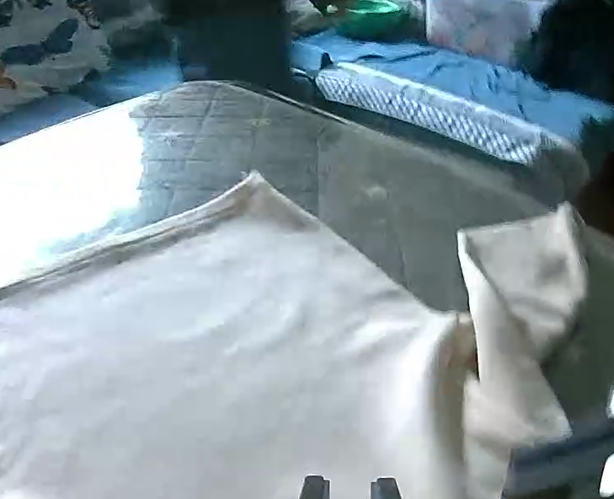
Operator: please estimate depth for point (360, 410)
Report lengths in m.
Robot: 0.289
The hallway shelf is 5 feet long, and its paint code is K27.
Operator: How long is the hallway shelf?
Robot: 5 feet
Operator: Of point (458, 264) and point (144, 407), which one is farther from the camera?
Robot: point (458, 264)
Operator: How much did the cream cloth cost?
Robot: Can't tell from the photo
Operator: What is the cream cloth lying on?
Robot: A grey quilted surface
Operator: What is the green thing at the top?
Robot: A bowl or basin
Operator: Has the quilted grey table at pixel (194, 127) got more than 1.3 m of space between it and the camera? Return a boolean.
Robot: False
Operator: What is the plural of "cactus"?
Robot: Cacti or cactuses
